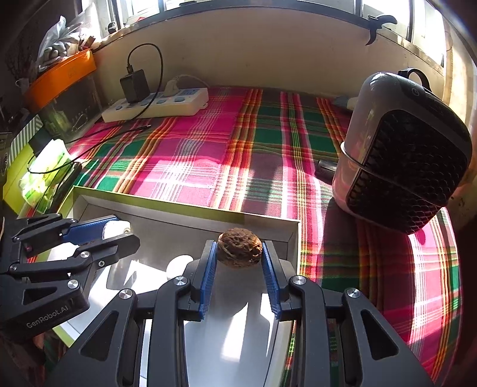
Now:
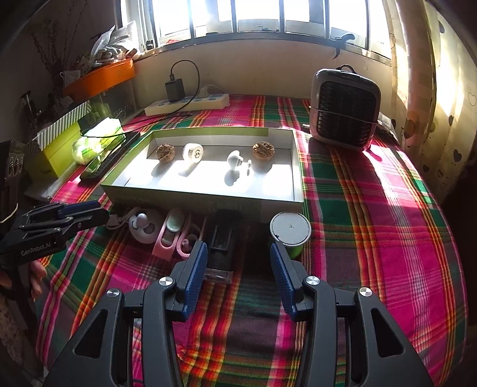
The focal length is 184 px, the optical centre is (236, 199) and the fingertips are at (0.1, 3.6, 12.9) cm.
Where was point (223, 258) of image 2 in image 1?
out of view
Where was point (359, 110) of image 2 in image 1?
[431, 180]
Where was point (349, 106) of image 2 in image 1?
[416, 170]
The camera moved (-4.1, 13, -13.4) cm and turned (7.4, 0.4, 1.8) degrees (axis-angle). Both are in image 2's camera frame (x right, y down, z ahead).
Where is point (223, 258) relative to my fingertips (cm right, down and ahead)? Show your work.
Match in image 1: out of view, so can't triangulate
Depth by eye ~ 13.9 cm
Right of the camera ~ -1.1 cm
Down from the camera ~ 4.6 cm
From the fingertips = (right, down, depth) - fingertips = (-1.1, 4.6, 13.9) - (0.1, 3.6, 12.9) = (-1.2, 1.0, 1.0) cm
Would the fingertips close on that exact spot? maybe
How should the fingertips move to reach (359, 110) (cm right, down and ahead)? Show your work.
Match in image 1: (431, 180)
Lens distortion: too large to triangulate
Depth by eye ~ 20.9 cm
Right of the camera ~ 18.8 cm
Down from the camera ~ -13.7 cm
From the fingertips = (right, down, depth) - fingertips = (18.8, -13.7, 20.9) - (0.1, 3.6, 12.9) = (18.7, -17.3, 8.0) cm
Would the fingertips close on that exact spot? no
